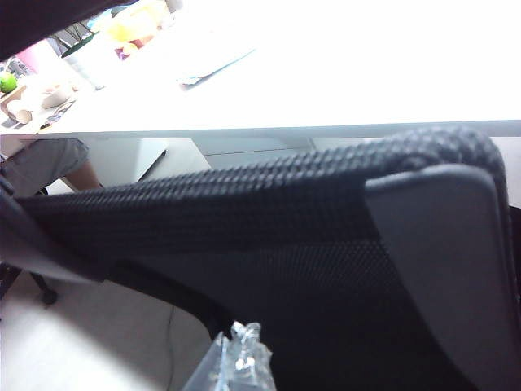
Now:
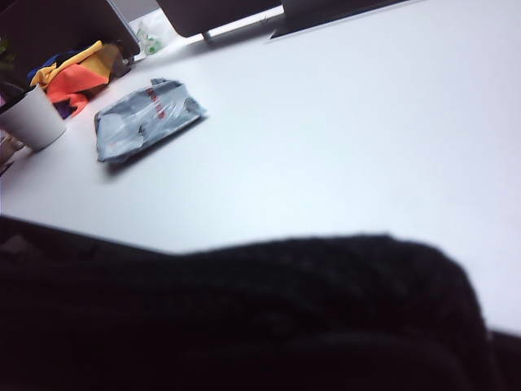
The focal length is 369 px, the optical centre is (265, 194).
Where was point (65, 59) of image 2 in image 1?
[119, 11]
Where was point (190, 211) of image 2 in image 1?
[263, 106]
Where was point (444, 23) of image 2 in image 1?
out of view
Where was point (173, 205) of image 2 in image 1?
[248, 104]
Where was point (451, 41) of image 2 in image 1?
out of view
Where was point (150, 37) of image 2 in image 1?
out of view
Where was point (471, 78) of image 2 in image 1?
out of view
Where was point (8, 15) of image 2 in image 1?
out of view
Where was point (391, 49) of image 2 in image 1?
out of view
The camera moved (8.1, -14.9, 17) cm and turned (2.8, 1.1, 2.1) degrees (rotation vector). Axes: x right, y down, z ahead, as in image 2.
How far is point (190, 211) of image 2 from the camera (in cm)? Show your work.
In image 1: (263, 106)
Lens distortion: small
With the camera's turn undone = (263, 106) rotated by (-2.8, -1.1, -2.1) degrees = (253, 125)
Disparity in y = 125 - 211 = -86 px
Pixels from centre = 125 - 194 = -69 px
Depth = (focal length * move down - pixels from centre * move ahead) / disparity = (369 * (-14.9) - (-69) * 17) / (-86) = (-5498.1 - (-1173)) / (-86) = -4325.1 / (-86) = 50.3 cm
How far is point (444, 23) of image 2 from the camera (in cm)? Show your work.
In image 1: out of view, so can't triangulate
Depth ≈ 55.2 cm
